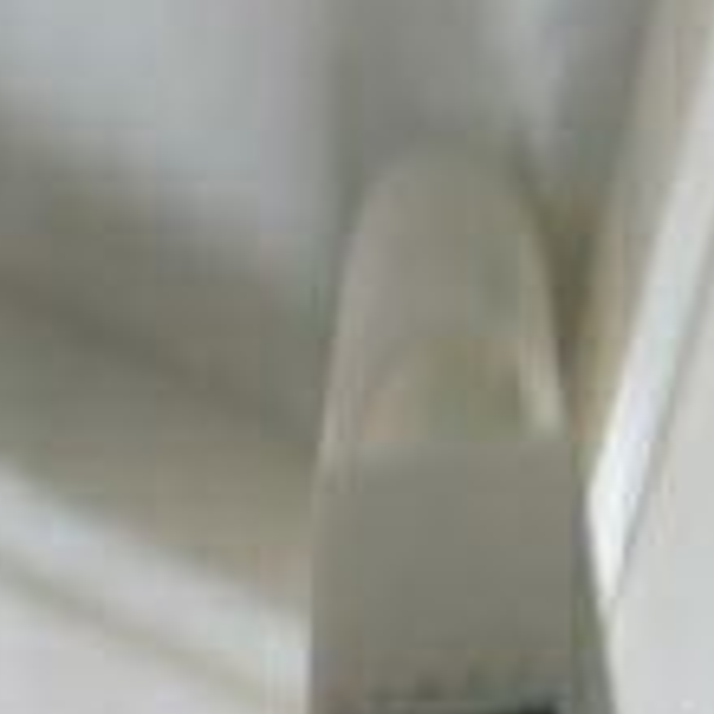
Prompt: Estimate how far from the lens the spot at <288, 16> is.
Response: About 148 mm

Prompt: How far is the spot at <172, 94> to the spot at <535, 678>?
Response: About 83 mm

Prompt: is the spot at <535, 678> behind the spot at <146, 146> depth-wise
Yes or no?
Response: No

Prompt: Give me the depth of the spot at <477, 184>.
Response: About 146 mm

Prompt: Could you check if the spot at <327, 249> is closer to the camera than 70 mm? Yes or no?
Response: No

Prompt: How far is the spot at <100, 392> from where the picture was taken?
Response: About 163 mm

